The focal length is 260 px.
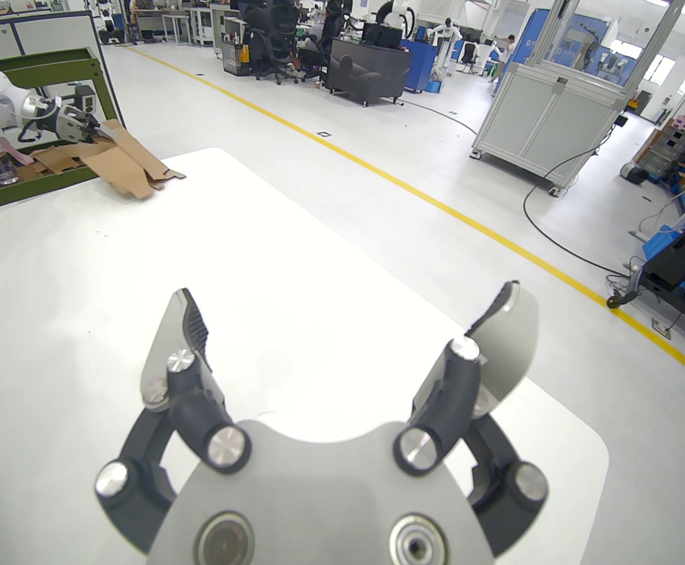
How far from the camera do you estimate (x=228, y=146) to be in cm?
208.0

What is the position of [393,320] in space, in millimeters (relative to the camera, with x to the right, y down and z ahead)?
(97, 78, 391)

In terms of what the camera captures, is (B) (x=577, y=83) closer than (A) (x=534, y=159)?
Yes

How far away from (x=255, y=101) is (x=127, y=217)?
10.308 ft

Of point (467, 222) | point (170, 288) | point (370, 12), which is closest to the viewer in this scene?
point (170, 288)

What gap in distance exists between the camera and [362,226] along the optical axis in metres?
1.586

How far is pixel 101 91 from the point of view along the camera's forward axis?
0.705 metres

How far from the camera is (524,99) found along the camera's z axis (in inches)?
84.10

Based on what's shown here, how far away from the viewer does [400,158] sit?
2.407 m

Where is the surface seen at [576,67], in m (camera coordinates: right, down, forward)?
(2.246, -1.822, 1.986)

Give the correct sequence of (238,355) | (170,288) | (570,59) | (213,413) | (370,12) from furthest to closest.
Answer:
(370,12)
(570,59)
(170,288)
(238,355)
(213,413)

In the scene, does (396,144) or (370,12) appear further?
(370,12)

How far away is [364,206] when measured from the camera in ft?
5.718

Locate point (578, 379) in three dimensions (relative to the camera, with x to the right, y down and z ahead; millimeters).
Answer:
(1093, 480, 1003)

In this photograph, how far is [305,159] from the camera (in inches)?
83.63

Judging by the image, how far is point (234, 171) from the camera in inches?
24.48

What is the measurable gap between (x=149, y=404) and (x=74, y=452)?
1.017 feet

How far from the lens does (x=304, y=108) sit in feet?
10.023

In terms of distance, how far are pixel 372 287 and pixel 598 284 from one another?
1.938 meters

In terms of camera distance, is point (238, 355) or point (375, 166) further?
point (375, 166)

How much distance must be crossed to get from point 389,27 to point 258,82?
1.956 meters

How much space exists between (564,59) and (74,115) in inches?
137.83

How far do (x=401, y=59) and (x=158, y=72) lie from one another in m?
3.313
